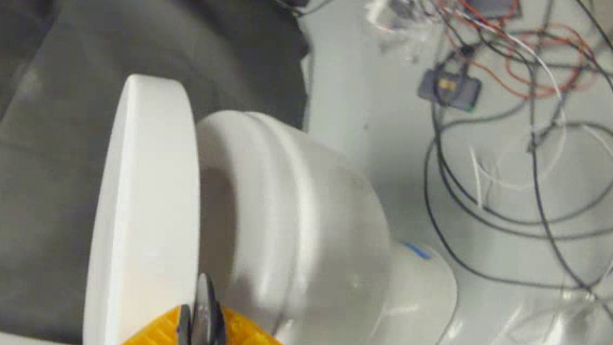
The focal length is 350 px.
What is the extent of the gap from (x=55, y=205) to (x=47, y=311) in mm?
265

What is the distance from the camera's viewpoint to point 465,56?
0.531m

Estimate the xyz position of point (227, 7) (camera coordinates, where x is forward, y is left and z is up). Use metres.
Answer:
(0.883, 0.190, 0.539)

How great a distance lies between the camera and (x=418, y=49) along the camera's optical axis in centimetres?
63.9

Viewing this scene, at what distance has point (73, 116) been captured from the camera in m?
0.604

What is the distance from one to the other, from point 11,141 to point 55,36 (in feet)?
0.987

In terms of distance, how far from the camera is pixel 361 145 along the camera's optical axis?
72.7 centimetres

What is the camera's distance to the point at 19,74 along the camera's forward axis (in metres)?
0.526

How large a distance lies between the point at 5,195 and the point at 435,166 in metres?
0.789

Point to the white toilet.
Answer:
[298,224]

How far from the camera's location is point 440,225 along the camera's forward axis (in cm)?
51.7

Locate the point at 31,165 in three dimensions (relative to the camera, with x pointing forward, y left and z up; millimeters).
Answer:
(538, 530, 18)

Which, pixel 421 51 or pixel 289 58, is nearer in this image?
pixel 421 51

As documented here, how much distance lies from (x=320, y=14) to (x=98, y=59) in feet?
2.193

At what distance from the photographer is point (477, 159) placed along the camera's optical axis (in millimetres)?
490

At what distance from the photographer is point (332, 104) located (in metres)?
0.848

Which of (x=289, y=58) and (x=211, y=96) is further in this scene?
(x=289, y=58)

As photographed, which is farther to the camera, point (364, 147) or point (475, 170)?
point (364, 147)
